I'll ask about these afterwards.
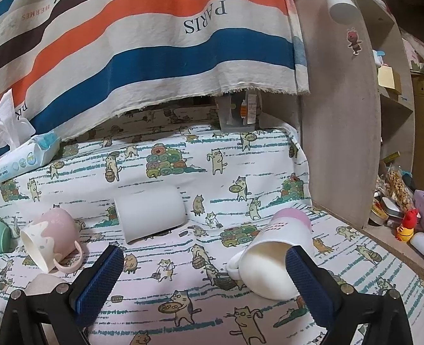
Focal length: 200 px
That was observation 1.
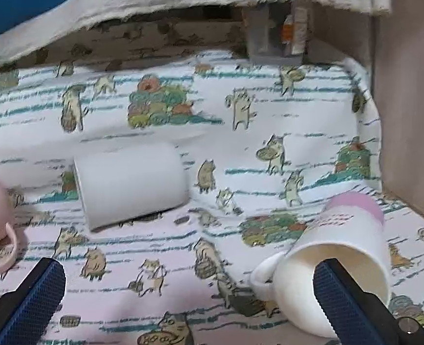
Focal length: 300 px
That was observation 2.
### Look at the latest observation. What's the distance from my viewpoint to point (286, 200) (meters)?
0.400

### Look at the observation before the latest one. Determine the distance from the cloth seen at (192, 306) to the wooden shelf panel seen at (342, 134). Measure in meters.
0.359

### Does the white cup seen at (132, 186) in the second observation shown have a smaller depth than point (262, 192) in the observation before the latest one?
yes

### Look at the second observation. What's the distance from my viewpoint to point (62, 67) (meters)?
0.379

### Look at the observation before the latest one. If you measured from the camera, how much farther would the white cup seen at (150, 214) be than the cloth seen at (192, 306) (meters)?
0.118

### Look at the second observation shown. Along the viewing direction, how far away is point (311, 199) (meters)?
0.401

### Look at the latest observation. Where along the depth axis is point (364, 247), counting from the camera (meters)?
0.150

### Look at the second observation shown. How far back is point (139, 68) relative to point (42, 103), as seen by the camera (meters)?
0.062

